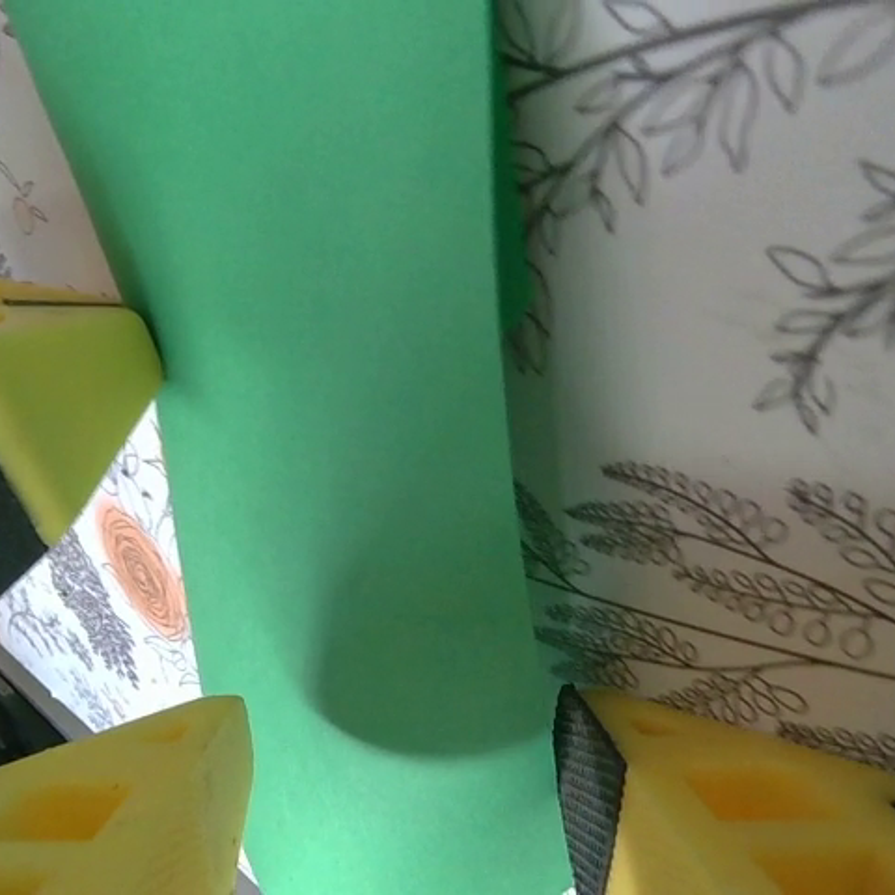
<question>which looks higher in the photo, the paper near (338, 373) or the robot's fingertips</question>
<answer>the paper near (338, 373)</answer>
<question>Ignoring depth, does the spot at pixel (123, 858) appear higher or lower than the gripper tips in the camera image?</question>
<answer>lower</answer>
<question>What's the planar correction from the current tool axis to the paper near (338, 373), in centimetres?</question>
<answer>left 0.9, up 4.0</answer>
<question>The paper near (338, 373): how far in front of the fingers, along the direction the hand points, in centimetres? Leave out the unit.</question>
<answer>2.0</answer>
